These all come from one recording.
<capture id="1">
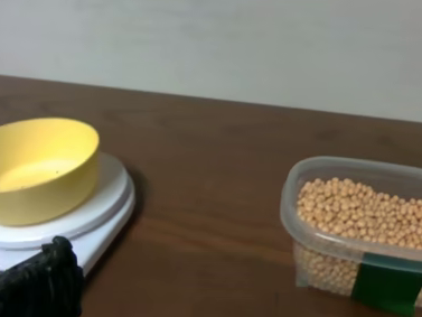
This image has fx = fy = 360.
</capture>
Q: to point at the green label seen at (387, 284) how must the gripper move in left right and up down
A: right 9.6 cm, down 12.8 cm
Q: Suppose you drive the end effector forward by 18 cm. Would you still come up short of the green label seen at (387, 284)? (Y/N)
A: N
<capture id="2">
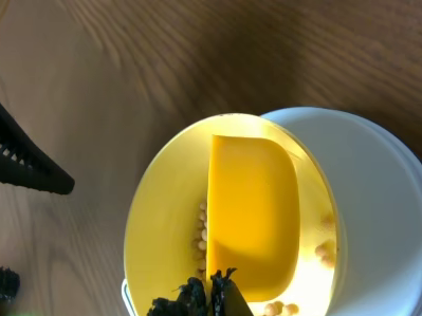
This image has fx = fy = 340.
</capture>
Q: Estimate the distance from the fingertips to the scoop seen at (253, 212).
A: 3.8 cm
